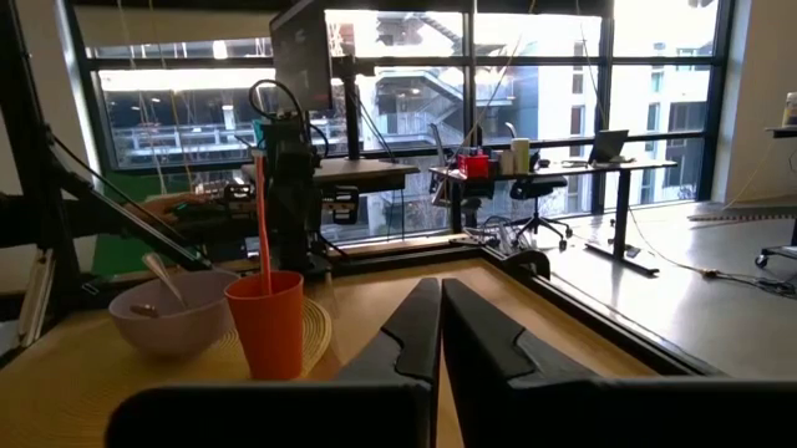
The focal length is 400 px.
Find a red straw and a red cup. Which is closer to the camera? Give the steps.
Red straw: at (262, 186), depth ≈ 47.8 cm
Red cup: at (267, 315), depth ≈ 40.5 cm
Comparison: 40.5 < 47.8
Closer to the camera: red cup
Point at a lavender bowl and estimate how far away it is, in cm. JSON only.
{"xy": [172, 335], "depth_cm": 44.8}
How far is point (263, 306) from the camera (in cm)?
40.1
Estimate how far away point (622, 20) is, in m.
3.962
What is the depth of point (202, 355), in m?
0.494
